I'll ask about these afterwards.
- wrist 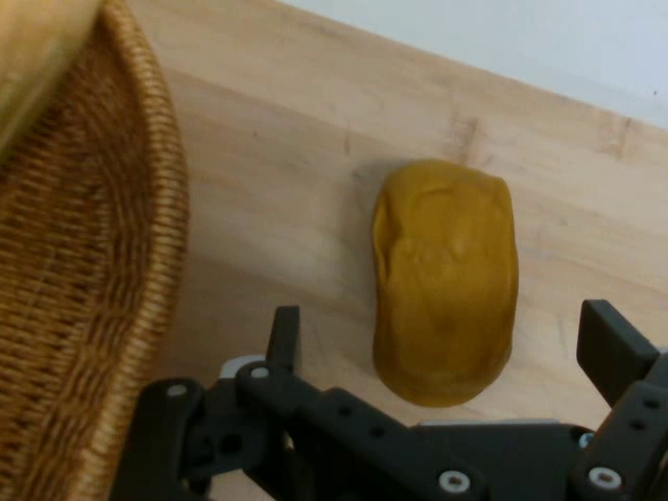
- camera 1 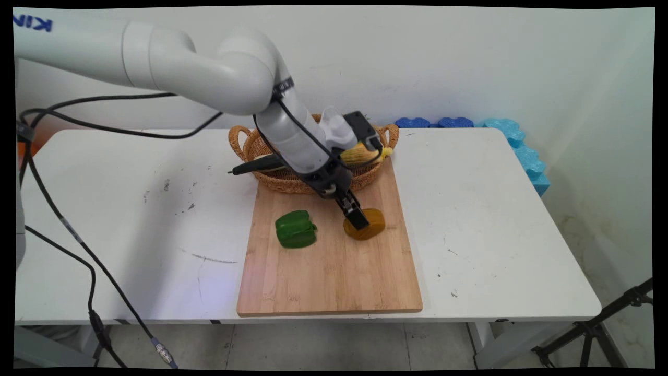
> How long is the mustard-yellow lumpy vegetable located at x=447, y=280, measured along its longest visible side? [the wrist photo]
98 mm
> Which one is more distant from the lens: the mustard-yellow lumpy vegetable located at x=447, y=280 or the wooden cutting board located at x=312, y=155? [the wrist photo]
the wooden cutting board
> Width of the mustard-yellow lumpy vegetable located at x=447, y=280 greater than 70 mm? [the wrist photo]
no
